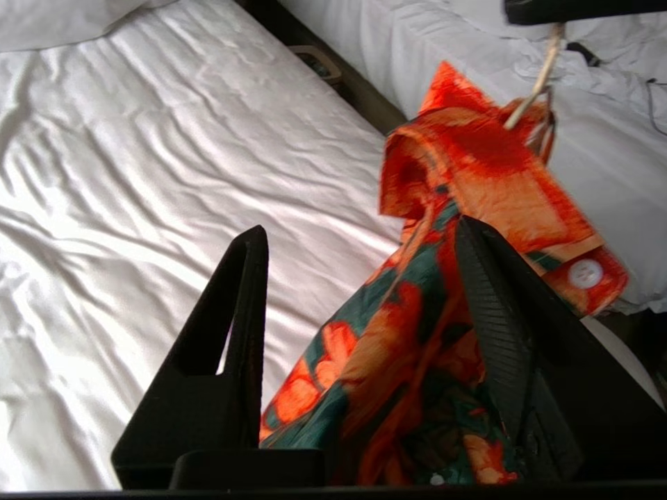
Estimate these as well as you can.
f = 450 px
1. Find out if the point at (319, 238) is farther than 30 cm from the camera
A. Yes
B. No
A
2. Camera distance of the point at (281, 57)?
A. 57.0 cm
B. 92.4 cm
B
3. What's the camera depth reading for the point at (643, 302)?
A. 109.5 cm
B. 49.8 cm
A
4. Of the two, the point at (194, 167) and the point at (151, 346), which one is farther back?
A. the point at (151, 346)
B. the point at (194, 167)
B
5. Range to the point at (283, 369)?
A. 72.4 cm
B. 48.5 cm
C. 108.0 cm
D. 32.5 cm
B
